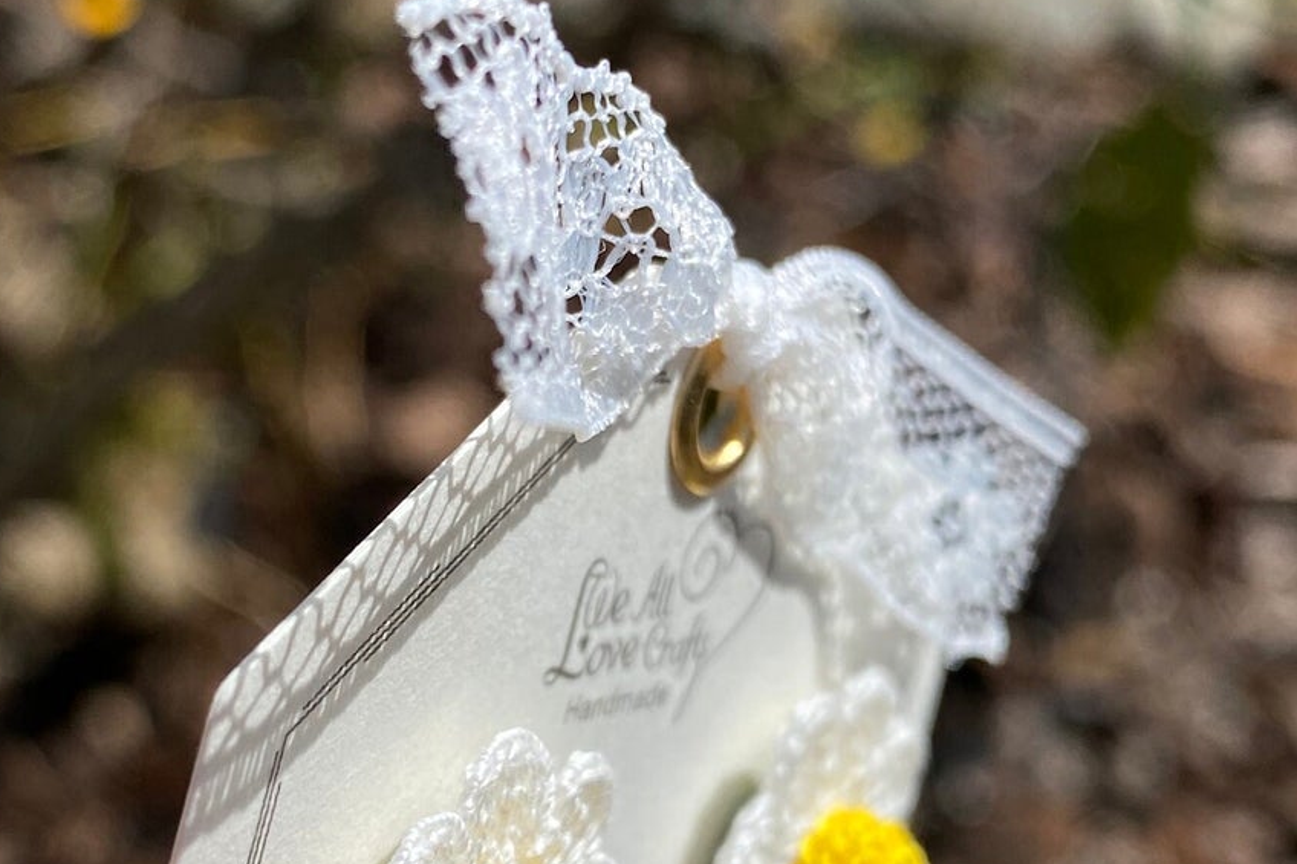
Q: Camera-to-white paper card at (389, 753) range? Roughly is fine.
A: 12 cm
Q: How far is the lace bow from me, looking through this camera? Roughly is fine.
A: 13 cm
